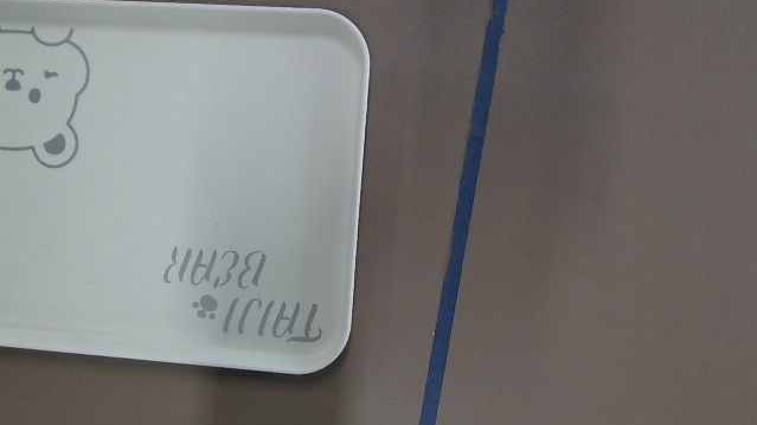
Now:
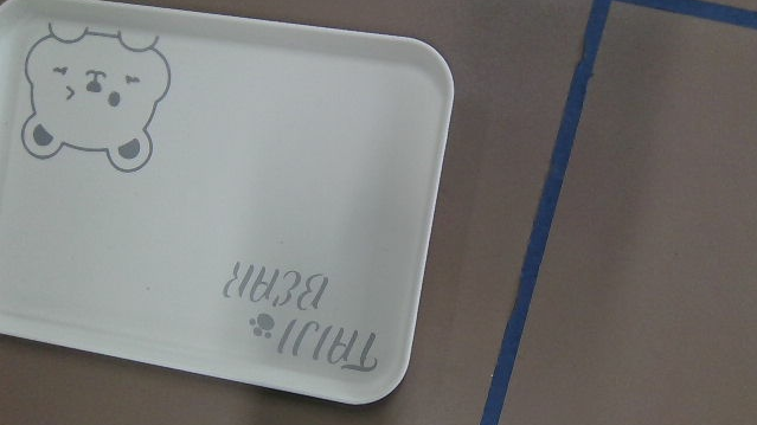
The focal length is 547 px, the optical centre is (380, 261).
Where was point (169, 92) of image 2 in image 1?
[90, 84]
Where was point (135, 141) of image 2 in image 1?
[60, 136]
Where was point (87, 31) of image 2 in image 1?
[1, 29]
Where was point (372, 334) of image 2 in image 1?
[314, 305]
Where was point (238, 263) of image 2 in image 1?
[176, 248]
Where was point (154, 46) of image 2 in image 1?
[70, 39]
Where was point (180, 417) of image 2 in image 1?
[134, 405]
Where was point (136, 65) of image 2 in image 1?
[53, 60]
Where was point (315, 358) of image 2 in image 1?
[261, 333]
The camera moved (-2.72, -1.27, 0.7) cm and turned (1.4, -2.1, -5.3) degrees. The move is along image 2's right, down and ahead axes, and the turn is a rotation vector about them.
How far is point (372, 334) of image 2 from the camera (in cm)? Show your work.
In image 1: (314, 305)
Lens distortion: small
Without the rotation = (314, 305) rotated by (-1.4, 2.1, 5.3) degrees = (330, 313)
Parallax in x = 330 - 372 = -42 px
Pixels from centre = 330 - 380 = -50 px
Depth = (focal length · move right - pixels from centre · move ahead) / parallax = (547 · (-2.72) - (-50) · 0.7) / (-42) = (-1487.84 - (-35)) / (-42) = -1452.84 / (-42) = 34.6 cm
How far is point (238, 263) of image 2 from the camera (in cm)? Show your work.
In image 1: (176, 248)
Lens distortion: small
Without the rotation = (176, 248) rotated by (-1.4, 2.1, 5.3) degrees = (200, 244)
Parallax in x = 200 - 238 = -38 px
Pixels from centre = 200 - 380 = -180 px
Depth = (focal length · move right - pixels from centre · move ahead) / parallax = (547 · (-2.72) - (-180) · 0.7) / (-38) = (-1487.84 - (-126)) / (-38) = -1361.84 / (-38) = 35.8 cm
